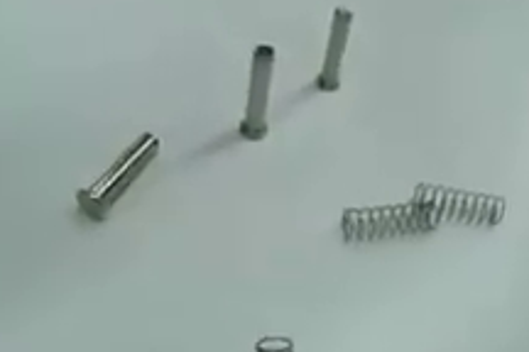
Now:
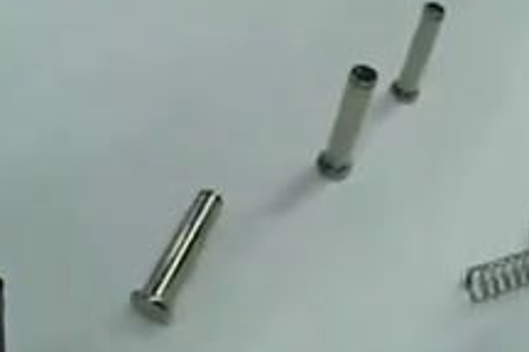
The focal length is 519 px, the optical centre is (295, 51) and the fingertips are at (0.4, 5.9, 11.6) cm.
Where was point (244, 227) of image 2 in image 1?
[175, 166]
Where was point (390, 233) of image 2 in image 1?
[290, 182]
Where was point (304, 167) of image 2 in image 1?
[230, 128]
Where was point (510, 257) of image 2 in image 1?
[386, 208]
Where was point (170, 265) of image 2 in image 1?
[110, 178]
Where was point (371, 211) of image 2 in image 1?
[281, 167]
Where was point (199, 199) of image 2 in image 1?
[140, 139]
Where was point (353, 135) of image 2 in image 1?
[263, 103]
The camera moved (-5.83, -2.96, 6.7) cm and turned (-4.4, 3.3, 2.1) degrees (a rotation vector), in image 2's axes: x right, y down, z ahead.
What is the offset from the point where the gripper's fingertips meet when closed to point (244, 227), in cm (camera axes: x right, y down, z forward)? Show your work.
Match in image 1: (175, 166)
Lens distortion: small
Without the rotation = (175, 166) rotated by (4.4, -3.3, -2.1) degrees = (149, 131)
Disparity in y = 131 - 227 = -96 px
Pixels from centre = 131 - 51 = 80 px
Depth = (focal length * move down - pixels from centre * move ahead) / disparity = (519 * (-2.96) - 80 * 6.7) / (-96) = (-1536.24 - 536) / (-96) = -2072.24 / (-96) = 21.6 cm
Right of the camera ≈ -2.2 cm
Down from the camera ≈ 7.7 cm
From the fingertips = (right, down, depth) - fingertips = (-2.2, 7.7, 21.6) - (0.4, 5.9, 11.6) = (-2.6, 1.8, 10.0) cm
Between the fingers? no
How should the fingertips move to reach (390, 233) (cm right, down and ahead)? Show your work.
Match in image 1: (290, 182)
Lens distortion: large, but it has little effect on this depth
Without the rotation = (290, 182) rotated by (4.4, -3.3, -2.1) degrees = (264, 141)
Disparity in x = 264 - 390 = -126 px
Pixels from centre = 264 - 295 = -31 px
Depth = (focal length * move right - pixels from centre * move ahead) / disparity = (519 * (-5.83) - (-31) * 6.7) / (-126) = (-3025.77 - (-207.7)) / (-126) = -2818.07 / (-126) = 22.4 cm
Right of the camera ≈ 4.4 cm
Down from the camera ≈ 8.3 cm
From the fingertips = (right, down, depth) - fingertips = (4.4, 8.3, 22.4) - (0.4, 5.9, 11.6) = (4.0, 2.4, 10.8) cm
Between the fingers? no
